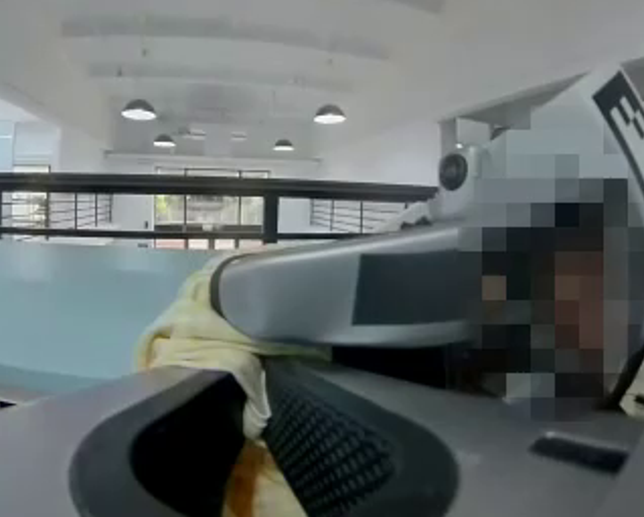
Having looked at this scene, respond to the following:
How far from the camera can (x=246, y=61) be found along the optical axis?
4.38 metres

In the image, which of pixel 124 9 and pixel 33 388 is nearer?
pixel 33 388

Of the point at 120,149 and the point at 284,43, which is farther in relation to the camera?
the point at 120,149

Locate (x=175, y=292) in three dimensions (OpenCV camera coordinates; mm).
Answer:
(-284, 76, 554)

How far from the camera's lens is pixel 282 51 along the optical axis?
420.0 cm

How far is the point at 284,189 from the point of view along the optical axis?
3.908 feet

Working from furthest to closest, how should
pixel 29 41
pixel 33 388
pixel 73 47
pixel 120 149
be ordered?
1. pixel 120 149
2. pixel 73 47
3. pixel 29 41
4. pixel 33 388

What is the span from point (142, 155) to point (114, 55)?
6.692 feet

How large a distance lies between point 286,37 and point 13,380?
5.11 meters

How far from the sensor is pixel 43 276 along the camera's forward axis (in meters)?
0.50

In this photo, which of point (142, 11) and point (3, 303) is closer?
point (3, 303)

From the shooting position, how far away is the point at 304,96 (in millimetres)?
5711

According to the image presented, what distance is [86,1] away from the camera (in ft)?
7.33

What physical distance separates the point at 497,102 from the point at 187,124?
17.223 feet

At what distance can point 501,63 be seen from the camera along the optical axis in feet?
9.65

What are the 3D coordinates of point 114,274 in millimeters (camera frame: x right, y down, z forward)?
(-475, 55, 604)

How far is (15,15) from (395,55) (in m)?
5.73

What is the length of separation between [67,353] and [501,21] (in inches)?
173.88

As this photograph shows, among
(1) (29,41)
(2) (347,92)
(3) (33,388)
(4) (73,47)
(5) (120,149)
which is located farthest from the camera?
(2) (347,92)

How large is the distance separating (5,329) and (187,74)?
5552mm

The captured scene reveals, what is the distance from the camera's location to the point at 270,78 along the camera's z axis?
4.96 m

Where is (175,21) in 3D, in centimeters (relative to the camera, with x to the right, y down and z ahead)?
(-198.7, -342.5, 318.2)

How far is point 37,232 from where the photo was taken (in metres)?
0.87
